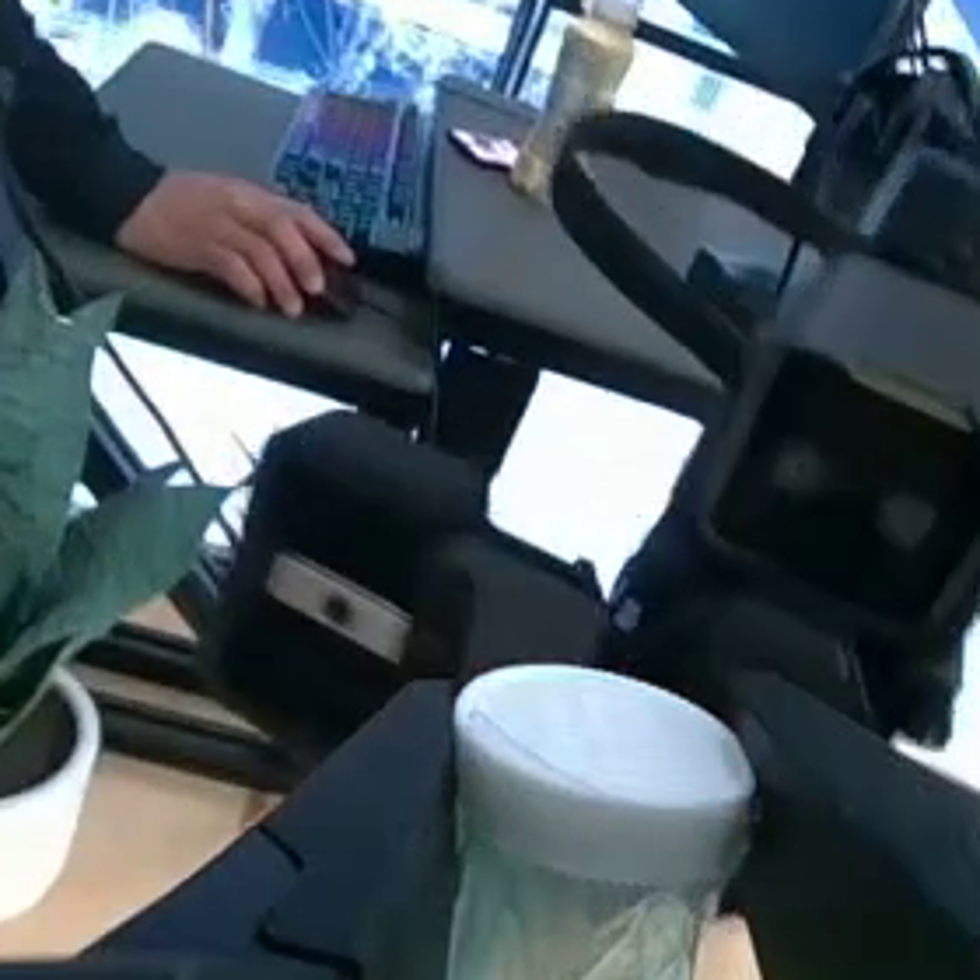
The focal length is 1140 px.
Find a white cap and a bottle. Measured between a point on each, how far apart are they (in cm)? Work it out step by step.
White cap: pixel (603, 771), depth ~ 9.2 cm
Bottle: pixel (596, 40), depth ~ 93.9 cm
Gap across the image ~ 43.3 cm
Depth gap = 93.9 - 9.2 = 84.7 cm
Distance = sqrt(gap across the image**2 + depth gap**2) = sqrt(43.3**2 + 84.7**2) = 95.1 cm
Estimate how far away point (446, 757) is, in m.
0.09
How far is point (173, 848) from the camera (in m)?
0.52
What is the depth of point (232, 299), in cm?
84.2
